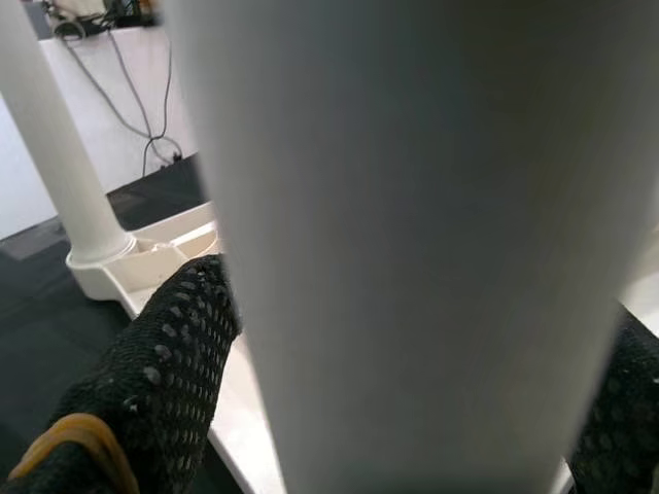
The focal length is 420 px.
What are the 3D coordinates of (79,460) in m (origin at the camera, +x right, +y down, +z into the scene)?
(-0.030, 0.026, 0.049)

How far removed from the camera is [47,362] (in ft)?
0.85

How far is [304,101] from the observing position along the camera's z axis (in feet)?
0.16

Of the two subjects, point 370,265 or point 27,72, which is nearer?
point 370,265

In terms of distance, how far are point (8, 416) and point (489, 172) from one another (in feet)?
0.94

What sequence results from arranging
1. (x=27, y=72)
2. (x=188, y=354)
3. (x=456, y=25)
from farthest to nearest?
(x=27, y=72) → (x=188, y=354) → (x=456, y=25)

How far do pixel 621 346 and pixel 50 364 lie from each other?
0.983 feet

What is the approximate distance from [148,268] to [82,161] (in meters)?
0.10

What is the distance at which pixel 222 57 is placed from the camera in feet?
0.17

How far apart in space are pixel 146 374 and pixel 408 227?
0.04 m

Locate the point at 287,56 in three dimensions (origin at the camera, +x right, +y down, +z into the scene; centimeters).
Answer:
(-0.5, -2.1, 4.7)

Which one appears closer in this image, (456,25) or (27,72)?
(456,25)

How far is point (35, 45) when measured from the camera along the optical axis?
274 mm

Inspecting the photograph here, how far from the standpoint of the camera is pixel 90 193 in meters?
0.31

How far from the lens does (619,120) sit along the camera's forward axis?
0.05 meters

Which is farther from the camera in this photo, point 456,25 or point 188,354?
point 188,354

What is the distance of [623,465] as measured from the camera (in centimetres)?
6.1

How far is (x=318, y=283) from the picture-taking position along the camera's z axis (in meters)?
0.05

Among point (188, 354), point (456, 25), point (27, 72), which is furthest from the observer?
point (27, 72)

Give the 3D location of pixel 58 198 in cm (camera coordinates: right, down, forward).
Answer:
(-19.9, -3.3, 30.3)

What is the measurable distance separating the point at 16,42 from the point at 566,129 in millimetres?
334

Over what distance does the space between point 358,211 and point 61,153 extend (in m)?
0.32

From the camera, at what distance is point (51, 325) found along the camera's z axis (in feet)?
0.95
